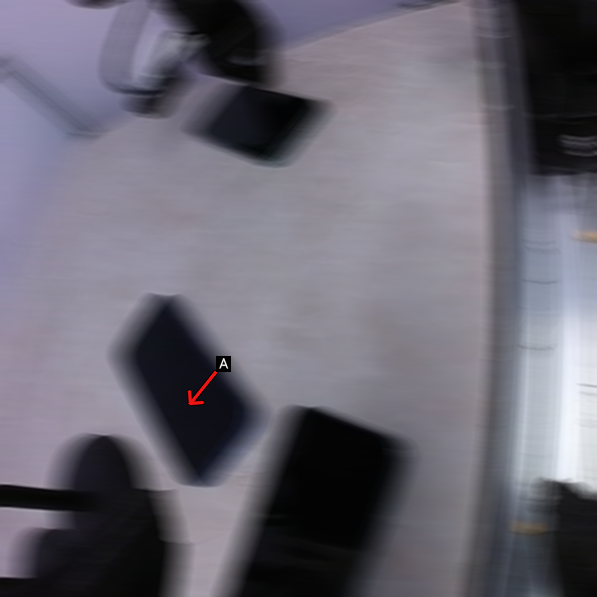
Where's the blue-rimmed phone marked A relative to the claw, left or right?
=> left
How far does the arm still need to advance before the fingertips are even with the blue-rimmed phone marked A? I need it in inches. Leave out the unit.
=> 6.1
